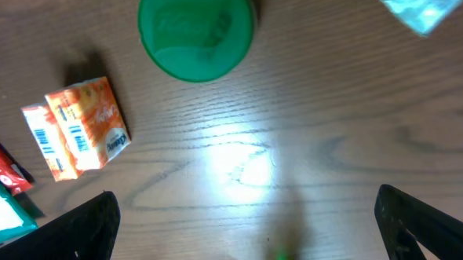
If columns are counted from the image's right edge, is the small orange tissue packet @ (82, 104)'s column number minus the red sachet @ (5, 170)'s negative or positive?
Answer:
negative
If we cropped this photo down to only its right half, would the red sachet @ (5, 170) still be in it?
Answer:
no
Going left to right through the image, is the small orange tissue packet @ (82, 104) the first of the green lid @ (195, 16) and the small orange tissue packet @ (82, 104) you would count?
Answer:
yes
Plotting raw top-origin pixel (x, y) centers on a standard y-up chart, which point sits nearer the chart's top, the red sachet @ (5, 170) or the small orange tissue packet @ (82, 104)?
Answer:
the red sachet
